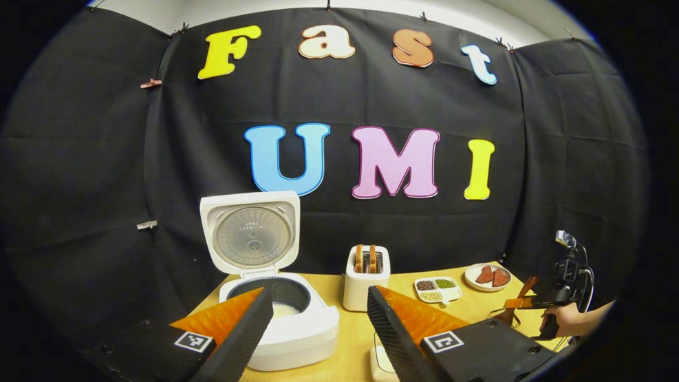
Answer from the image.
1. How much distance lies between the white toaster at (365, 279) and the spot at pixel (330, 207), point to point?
roughly 36.4 cm
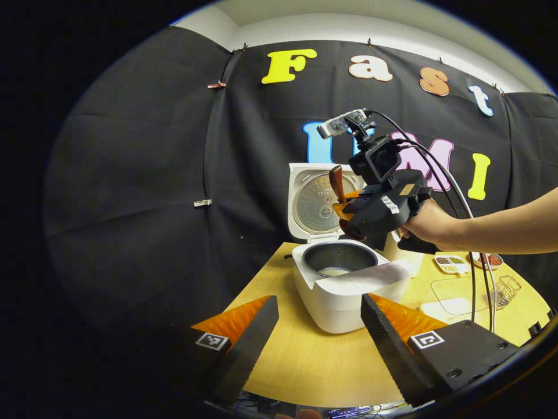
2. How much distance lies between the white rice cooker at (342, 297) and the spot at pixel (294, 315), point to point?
roughly 20.1 cm
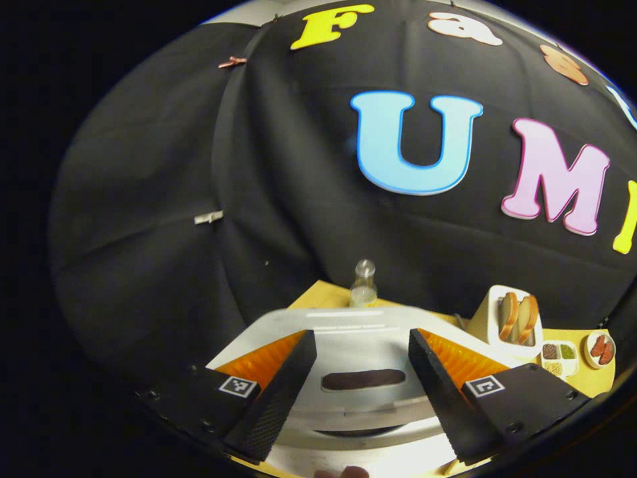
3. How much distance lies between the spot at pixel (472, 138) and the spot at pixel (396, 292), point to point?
roughly 53.0 cm
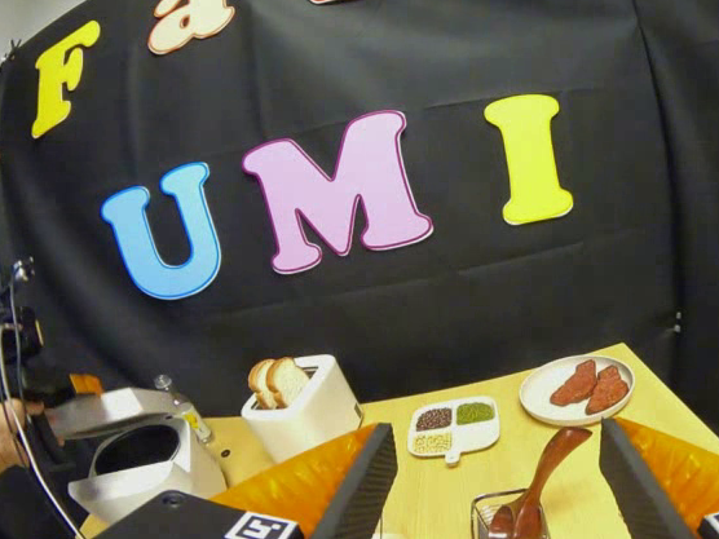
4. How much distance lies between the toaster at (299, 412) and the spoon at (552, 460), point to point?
roughly 39.7 cm
